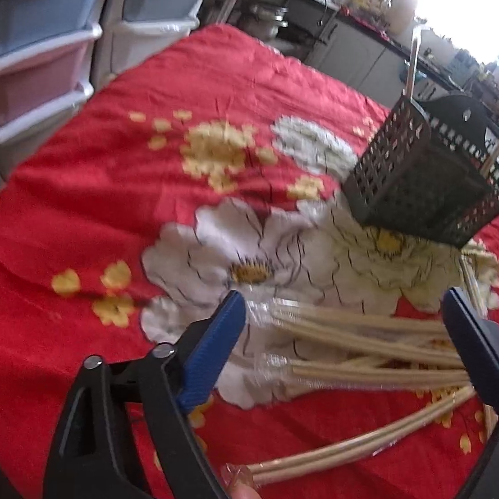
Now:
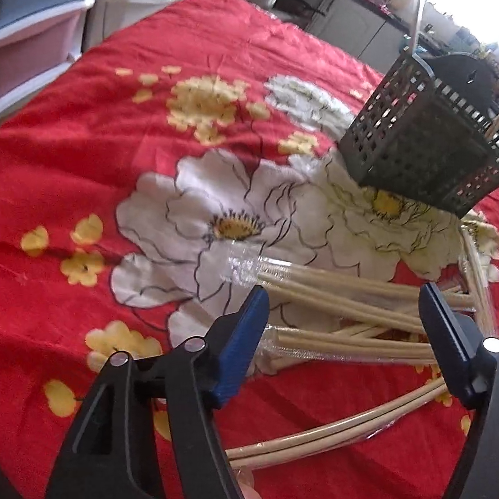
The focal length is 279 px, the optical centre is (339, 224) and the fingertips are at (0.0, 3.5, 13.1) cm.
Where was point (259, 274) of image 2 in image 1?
[273, 314]
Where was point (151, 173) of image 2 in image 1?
[172, 223]
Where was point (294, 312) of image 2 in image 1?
[305, 347]
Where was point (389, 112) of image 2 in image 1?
[389, 155]
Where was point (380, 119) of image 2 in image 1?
[380, 162]
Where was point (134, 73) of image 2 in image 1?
[147, 118]
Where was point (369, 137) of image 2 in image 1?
[371, 180]
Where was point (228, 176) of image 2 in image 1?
[243, 224]
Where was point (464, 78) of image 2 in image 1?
[460, 117]
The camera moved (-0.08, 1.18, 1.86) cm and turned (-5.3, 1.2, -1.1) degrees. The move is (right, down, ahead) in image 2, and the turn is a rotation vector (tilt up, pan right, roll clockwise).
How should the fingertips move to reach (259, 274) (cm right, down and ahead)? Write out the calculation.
In image 1: (273, 314)
Lens distortion: too large to triangulate
Depth by eye ~ 14.2 cm
Right of the camera ~ -4.3 cm
Down from the camera ~ 2.7 cm
Offset = (right, down, depth) - fingertips = (-4.3, 2.7, 14.2) - (0.0, 3.5, 13.1) = (-4.3, -0.8, 1.1) cm
If I closed now, would that point be between the fingertips? maybe
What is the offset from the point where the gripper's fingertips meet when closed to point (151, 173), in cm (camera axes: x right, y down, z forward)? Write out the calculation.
In image 1: (172, 223)
Lens distortion: too large to triangulate
Depth by eye ~ 12.2 cm
Right of the camera ~ -10.0 cm
Down from the camera ~ -2.7 cm
Offset = (right, down, depth) - fingertips = (-10.0, -2.7, 12.2) - (0.0, 3.5, 13.1) = (-10.0, -6.2, -0.9) cm
If I closed now, would that point be between the fingertips? no
